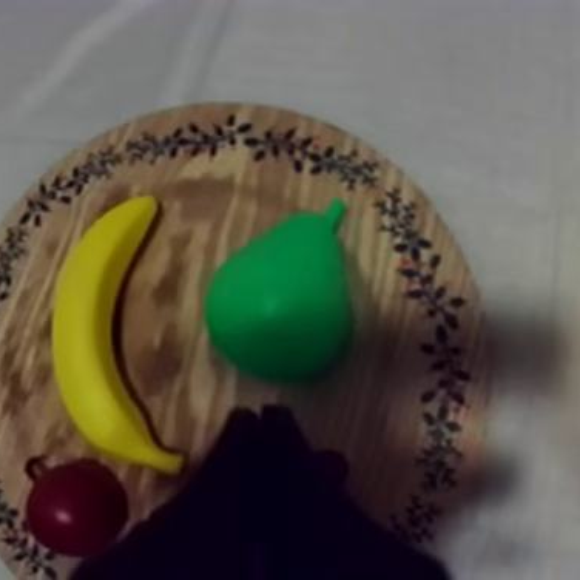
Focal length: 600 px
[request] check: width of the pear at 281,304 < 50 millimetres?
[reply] No.
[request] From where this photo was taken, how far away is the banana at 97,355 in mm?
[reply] Around 289 millimetres.
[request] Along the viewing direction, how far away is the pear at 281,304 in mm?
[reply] Around 260 millimetres.
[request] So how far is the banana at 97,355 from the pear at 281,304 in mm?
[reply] Around 100 millimetres.
